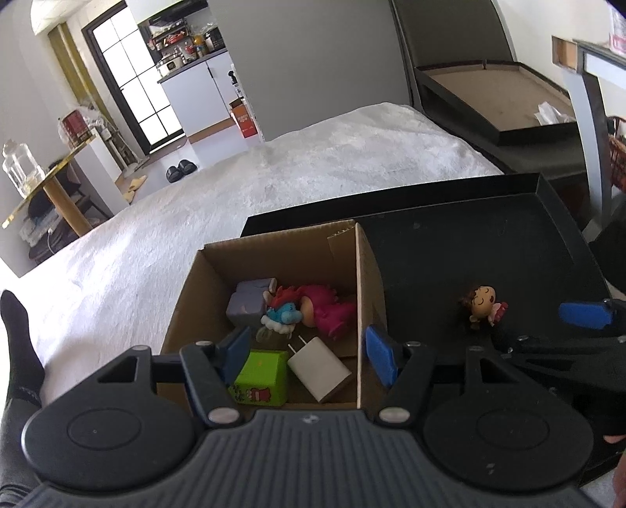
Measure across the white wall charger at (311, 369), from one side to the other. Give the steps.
Physical size ≈ 3.5 cm
Edge pixels: (300, 380), (332, 351)
Size in pixels = √((332 - 300)² + (380 - 351)²) = 43 px
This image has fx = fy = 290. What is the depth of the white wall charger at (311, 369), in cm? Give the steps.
Depth = focal length · physical size / size in pixels = 290 · 3.5 / 43 = 23.6 cm
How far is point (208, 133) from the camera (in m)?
2.424
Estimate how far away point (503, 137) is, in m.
0.403
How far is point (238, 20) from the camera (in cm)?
103.1
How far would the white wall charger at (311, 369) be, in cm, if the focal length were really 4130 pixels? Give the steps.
Depth = focal length · physical size / size in pixels = 4130 · 3.5 / 43 = 336.2 cm
